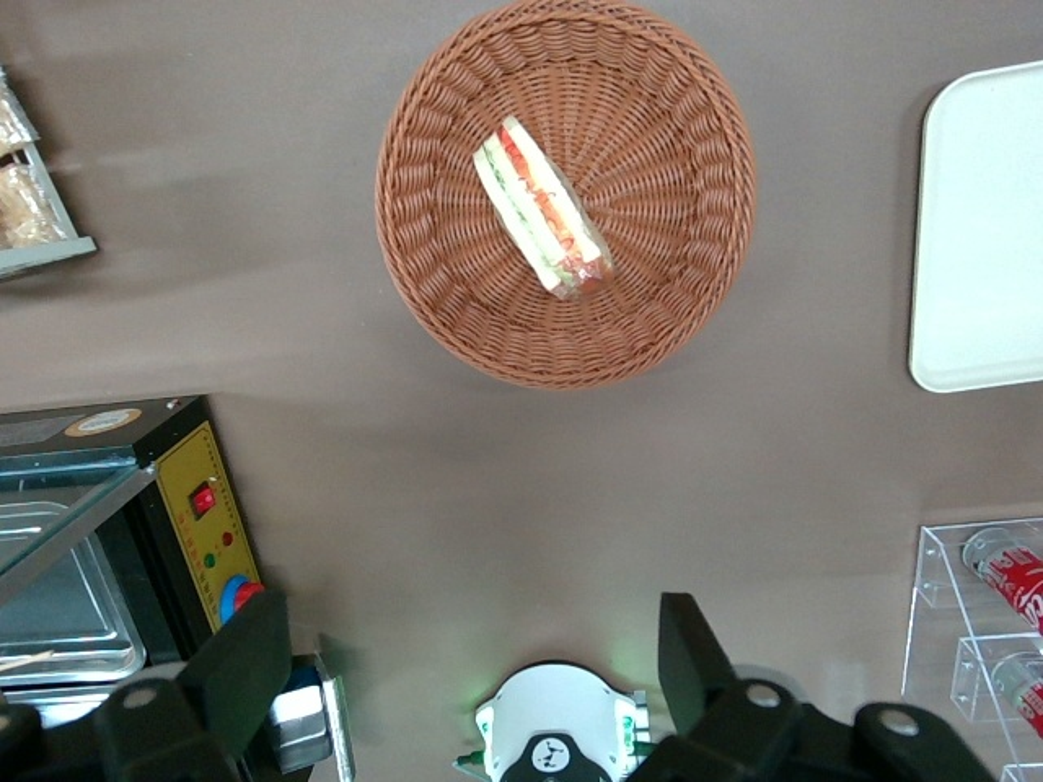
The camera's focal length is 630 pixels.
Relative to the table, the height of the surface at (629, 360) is 5.0 cm.
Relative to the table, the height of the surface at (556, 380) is 5.4 cm.
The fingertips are 43.3 cm off the table.
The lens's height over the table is 56.5 cm.
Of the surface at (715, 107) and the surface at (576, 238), the surface at (576, 238) is higher.
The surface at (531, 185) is 8.4 cm above the table.
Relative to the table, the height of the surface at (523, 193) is 8.5 cm.
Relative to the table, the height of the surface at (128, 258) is 0.0 cm.
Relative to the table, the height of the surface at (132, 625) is 13.5 cm.
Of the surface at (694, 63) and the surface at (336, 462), the surface at (694, 63) is higher.
